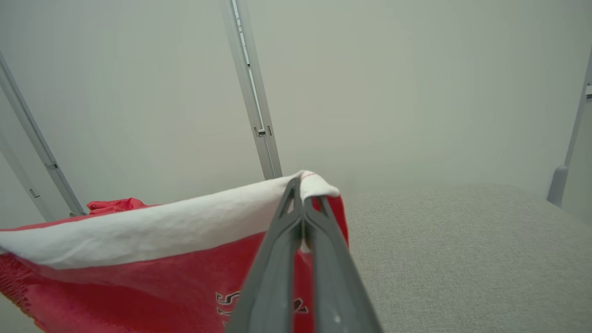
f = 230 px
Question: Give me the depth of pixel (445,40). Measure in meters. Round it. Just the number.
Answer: 0.63

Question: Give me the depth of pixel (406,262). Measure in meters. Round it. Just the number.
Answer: 0.32

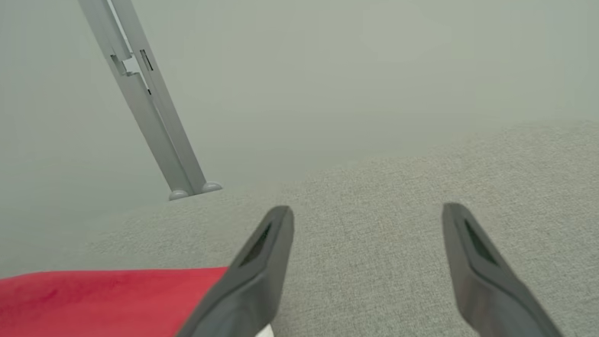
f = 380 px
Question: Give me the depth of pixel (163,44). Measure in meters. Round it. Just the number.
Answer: 0.67

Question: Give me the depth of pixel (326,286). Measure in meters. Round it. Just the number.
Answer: 0.26

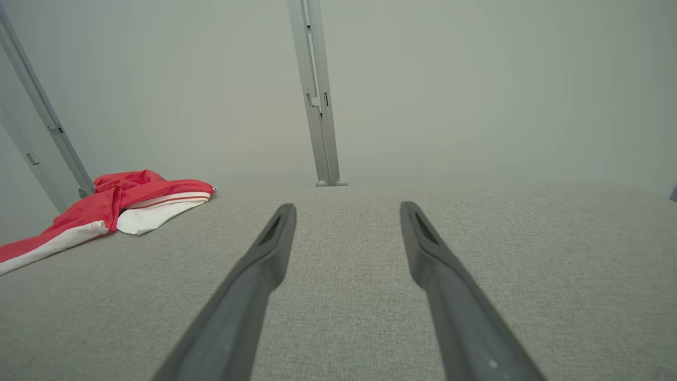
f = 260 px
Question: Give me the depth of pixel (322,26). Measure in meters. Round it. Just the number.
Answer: 0.64

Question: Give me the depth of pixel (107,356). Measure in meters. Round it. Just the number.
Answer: 0.23

